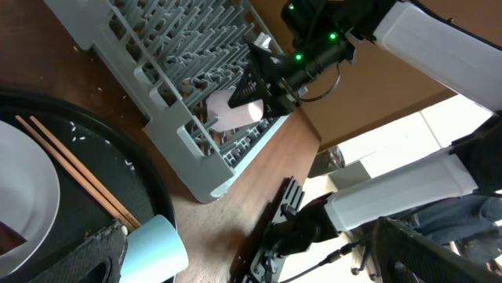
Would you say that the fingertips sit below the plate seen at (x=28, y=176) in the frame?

yes

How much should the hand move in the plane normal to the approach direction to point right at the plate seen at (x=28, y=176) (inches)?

9.9 in left; 3.5 in down

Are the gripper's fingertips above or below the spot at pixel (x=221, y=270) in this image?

above

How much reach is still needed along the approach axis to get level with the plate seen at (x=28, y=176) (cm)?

16.7 cm

